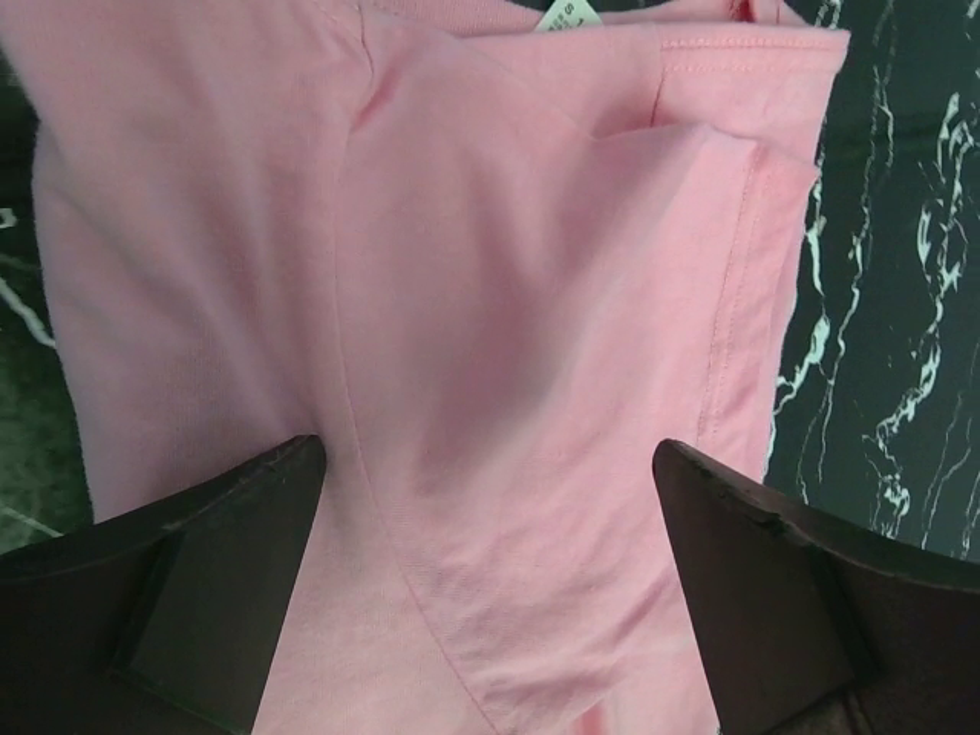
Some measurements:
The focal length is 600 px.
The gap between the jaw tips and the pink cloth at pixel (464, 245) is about 0.053 meters.
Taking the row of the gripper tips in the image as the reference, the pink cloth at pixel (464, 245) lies above it.
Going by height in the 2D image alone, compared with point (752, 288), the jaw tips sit lower.
